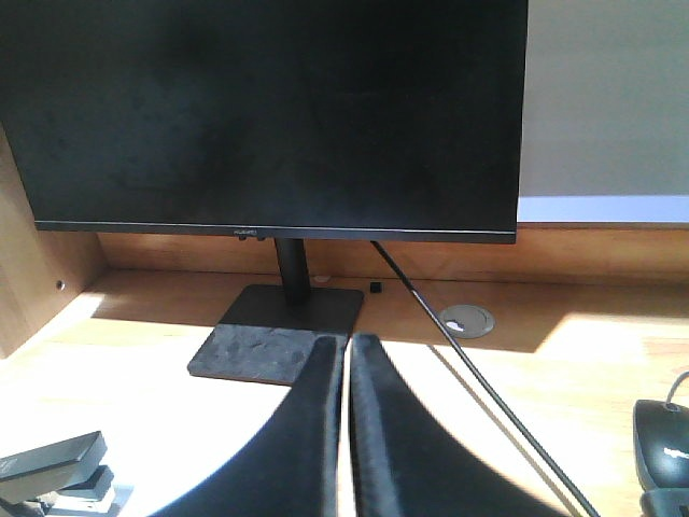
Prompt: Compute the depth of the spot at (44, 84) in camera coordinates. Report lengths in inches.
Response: 21.1

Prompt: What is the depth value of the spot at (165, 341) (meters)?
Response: 0.665

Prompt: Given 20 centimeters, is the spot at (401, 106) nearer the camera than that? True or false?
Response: False.

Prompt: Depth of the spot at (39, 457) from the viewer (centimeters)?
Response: 42.5

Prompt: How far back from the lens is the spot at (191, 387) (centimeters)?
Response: 58.3

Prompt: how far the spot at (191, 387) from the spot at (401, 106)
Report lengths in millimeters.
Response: 373

